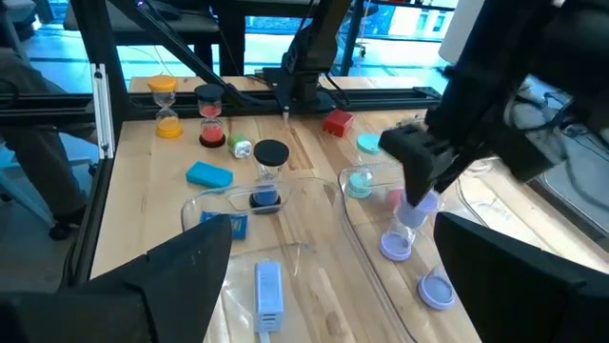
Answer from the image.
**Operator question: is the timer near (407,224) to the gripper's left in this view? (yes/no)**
No.

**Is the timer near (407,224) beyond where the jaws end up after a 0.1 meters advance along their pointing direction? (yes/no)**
Yes.

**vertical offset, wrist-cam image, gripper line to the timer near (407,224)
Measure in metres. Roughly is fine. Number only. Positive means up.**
-0.14

